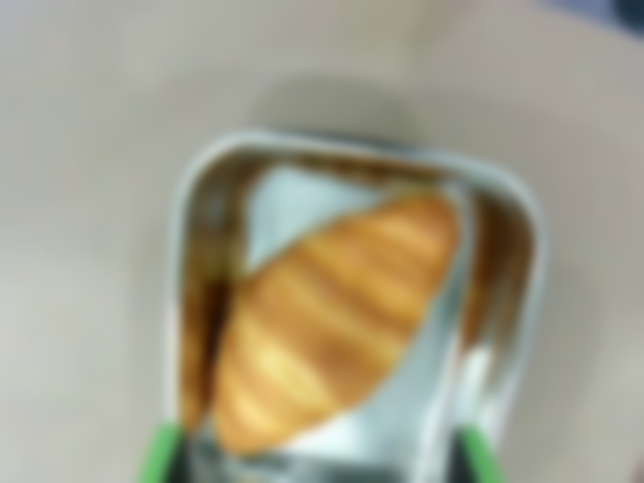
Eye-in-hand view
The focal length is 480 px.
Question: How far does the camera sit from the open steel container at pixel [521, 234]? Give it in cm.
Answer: 16.0

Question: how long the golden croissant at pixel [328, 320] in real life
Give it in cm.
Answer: 11.2

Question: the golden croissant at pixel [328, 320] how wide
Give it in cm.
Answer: 6.6

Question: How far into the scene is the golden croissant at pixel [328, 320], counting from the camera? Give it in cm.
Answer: 17.6

